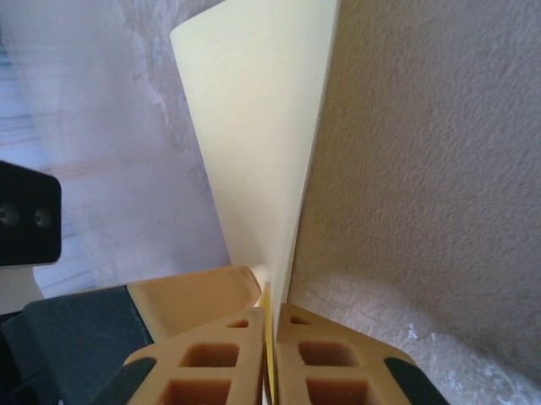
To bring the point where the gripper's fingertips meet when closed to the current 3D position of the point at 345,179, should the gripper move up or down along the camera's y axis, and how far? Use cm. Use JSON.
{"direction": "up", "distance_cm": 4.0}

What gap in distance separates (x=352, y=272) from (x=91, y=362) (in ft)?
0.269

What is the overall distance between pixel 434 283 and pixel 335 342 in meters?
0.031

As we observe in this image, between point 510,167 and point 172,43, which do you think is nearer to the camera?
point 510,167

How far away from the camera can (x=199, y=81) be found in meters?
0.135

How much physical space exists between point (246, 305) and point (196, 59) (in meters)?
0.097

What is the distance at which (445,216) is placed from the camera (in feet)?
0.247

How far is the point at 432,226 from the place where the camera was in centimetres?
7.8

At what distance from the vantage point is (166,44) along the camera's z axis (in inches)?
5.82

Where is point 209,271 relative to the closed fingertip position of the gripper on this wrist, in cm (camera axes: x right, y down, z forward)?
(-2.1, -0.9, 2.3)

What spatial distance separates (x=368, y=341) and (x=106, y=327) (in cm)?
7.6

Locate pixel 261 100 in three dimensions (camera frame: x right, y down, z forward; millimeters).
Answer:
(-2, -33, 110)

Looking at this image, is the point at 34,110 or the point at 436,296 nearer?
the point at 436,296

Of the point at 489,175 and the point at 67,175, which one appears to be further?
the point at 67,175

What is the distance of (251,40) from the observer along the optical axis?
0.347ft

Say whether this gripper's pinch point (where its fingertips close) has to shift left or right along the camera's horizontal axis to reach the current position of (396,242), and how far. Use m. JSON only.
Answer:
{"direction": "right", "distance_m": 0.033}

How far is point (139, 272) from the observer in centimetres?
30.5

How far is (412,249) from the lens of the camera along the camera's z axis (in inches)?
3.31

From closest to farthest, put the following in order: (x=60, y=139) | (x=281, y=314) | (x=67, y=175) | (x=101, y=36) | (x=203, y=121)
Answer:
(x=281, y=314) → (x=203, y=121) → (x=101, y=36) → (x=60, y=139) → (x=67, y=175)

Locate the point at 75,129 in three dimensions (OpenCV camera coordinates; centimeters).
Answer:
(-19.8, -7.3, 33.9)

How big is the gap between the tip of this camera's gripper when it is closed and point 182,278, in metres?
0.034

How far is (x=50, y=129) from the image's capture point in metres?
0.462

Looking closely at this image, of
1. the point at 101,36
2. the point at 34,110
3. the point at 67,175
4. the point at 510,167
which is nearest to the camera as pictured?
the point at 510,167

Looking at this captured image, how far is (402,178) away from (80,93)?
0.964 ft

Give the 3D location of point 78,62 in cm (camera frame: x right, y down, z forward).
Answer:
(-15.0, -11.0, 26.1)

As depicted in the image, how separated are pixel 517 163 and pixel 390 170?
26mm

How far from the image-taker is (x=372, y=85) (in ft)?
0.261
